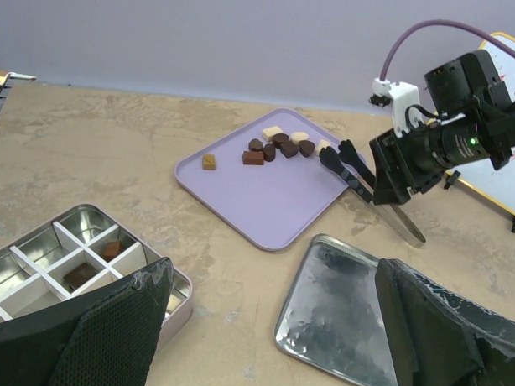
direction to move the lilac tray located at x=267, y=199 to reach the compartmented silver tin located at x=13, y=284, left or right: left
In terms of distance from the viewer, the lilac tray located at x=267, y=199 is, compared with the compartmented silver tin located at x=13, y=284, farther.
The way the compartmented silver tin located at x=13, y=284 must go, vertically in the frame, to land at the lilac tray located at x=267, y=199 is up.
